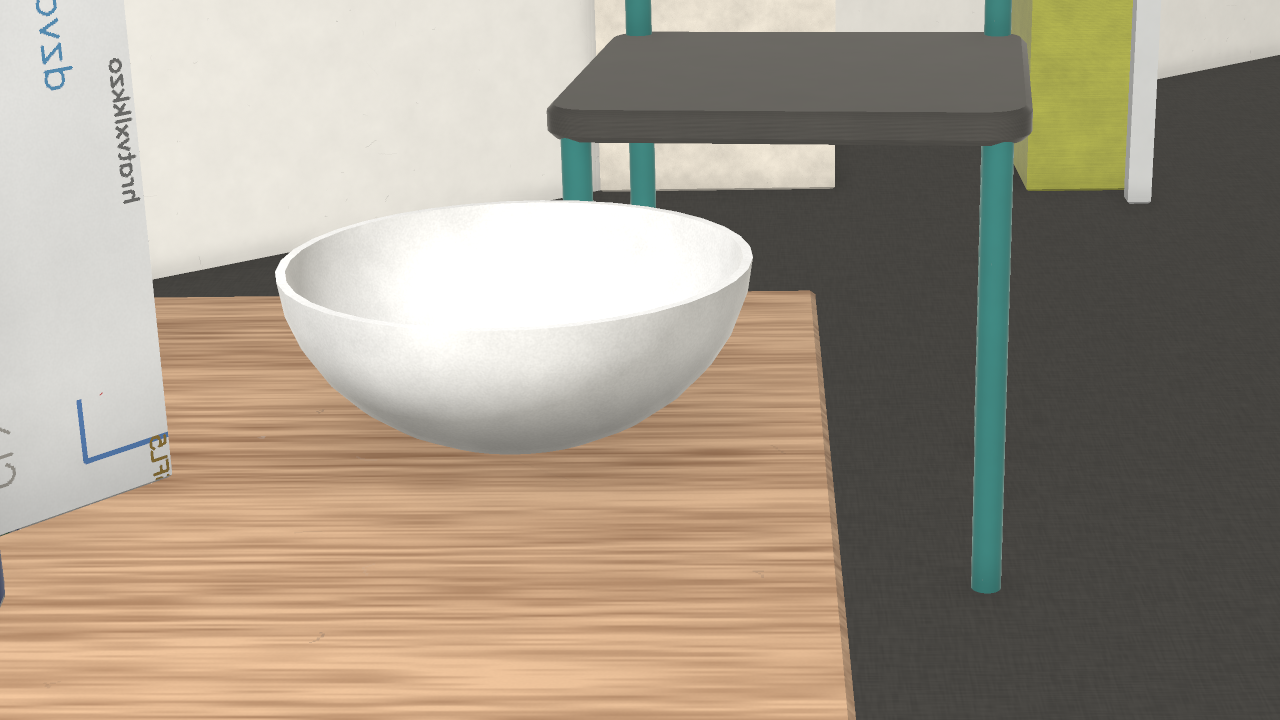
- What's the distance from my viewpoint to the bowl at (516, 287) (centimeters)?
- 73.0 centimetres
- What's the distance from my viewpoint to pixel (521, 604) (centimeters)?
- 54.7 centimetres
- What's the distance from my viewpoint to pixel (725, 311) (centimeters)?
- 63.3 centimetres
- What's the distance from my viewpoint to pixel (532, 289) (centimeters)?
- 72.9 centimetres
